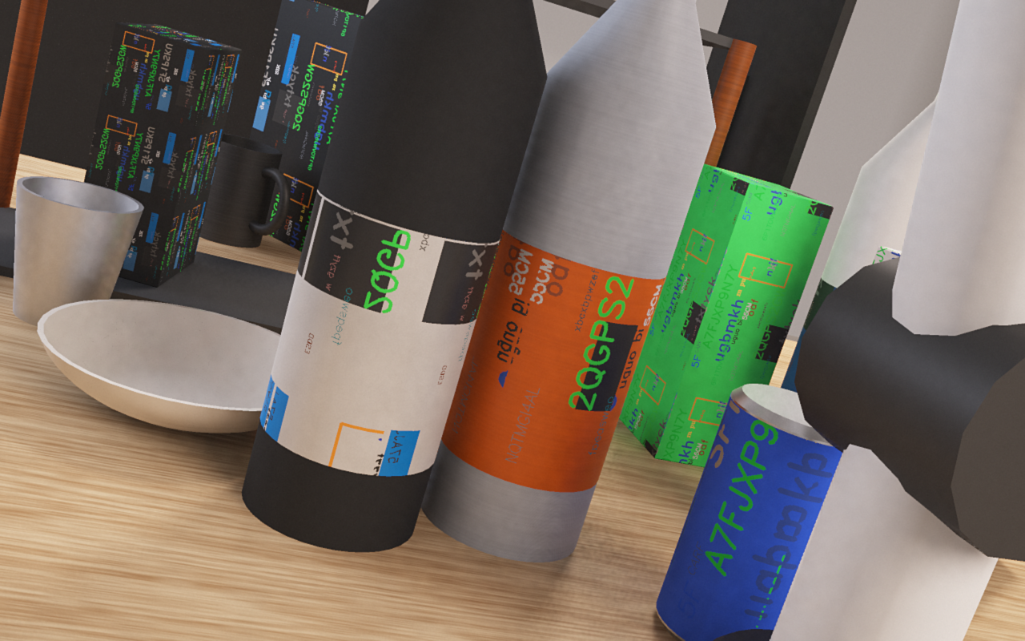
Input: Could you figure out which of the cup at [68, 243] and the box at [162, 139] is farther away?
Output: the box
Input: Could you figure out which of the spot at [248, 421] and the bowl at [164, 361] is farther away?
Output: the bowl at [164, 361]
Input: Could you figure out which of the spot at [748, 19] and the spot at [632, 250] is farther away?
Output: the spot at [748, 19]
Input: the depth at the spot at [520, 570]?
Output: 22 inches
